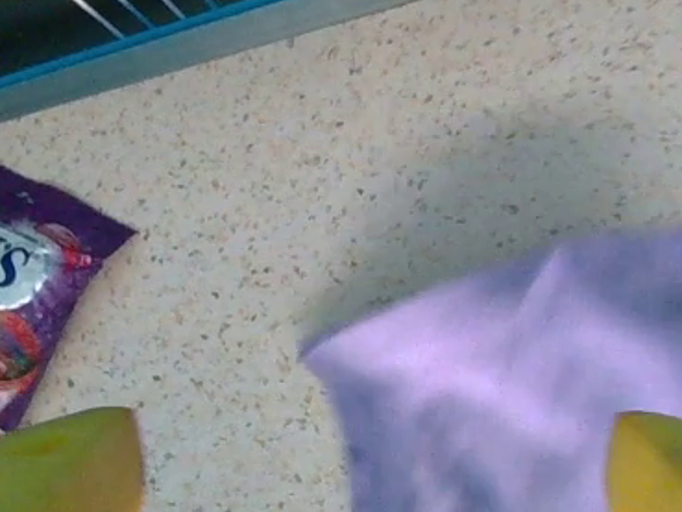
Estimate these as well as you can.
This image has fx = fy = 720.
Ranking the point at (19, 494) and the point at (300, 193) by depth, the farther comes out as the point at (300, 193).
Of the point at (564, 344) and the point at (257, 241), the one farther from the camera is the point at (257, 241).
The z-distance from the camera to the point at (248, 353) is 31.4 cm.
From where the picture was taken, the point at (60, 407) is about 33.9 cm away.
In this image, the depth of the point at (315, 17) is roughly 33.5 cm.
